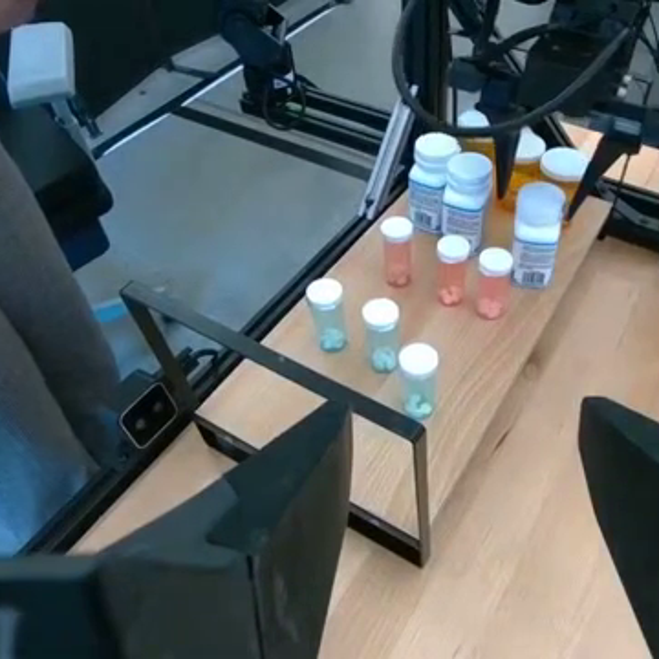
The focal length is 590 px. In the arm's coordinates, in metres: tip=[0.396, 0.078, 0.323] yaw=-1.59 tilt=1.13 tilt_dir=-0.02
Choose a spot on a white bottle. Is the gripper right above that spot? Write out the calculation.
White bottle: at (469, 167)
Going straight down, the gripper lands: below the picture
Error right in the picture ≈ 0.033 m
Error up in the picture ≈ 0.390 m
Picture right, in the arm's axes = (cos(yaw), sin(yaw)) = (cos(-1.59), sin(-1.59)) = (-0.019, -1.000)
Picture up, in the arm's axes = (-sin(yaw), cos(yaw)) = (1.000, -0.019)
Move = error right * picture right + error up * picture up = 0.033 * (-0.019, -1.000) + 0.390 * (1.000, -0.019) = (0.389, -0.040) m
Goal = tip + move = (0.396, 0.078) + (0.389, -0.040) = (0.785, 0.038) m
Length of the move = sqrt(0.389^2 + (-0.040)^2) = 0.391 m
Lined up (within 0.02 m)? 0.391 >= 0.02, so no
